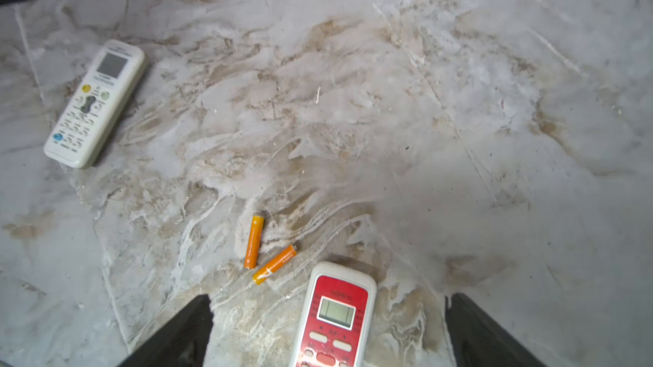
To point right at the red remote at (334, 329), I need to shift 0.5 cm to the right and 10.3 cm down.
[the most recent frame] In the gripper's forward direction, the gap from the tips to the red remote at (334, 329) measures 5.6 cm.
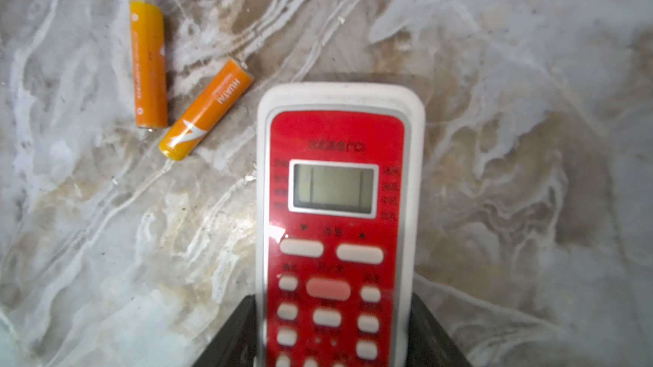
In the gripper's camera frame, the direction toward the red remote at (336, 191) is up.
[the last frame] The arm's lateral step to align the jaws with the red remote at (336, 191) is 0.3 cm to the right.
